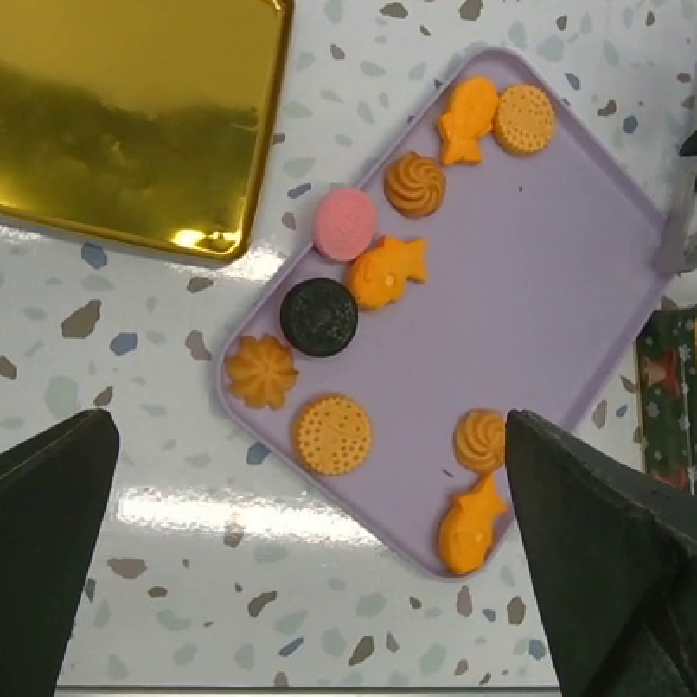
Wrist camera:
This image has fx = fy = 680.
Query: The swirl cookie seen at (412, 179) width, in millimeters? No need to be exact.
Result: 39
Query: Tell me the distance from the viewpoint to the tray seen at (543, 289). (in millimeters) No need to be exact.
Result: 464
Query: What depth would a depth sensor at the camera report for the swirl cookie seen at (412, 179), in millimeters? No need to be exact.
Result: 420
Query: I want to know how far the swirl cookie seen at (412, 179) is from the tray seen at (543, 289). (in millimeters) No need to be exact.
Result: 124
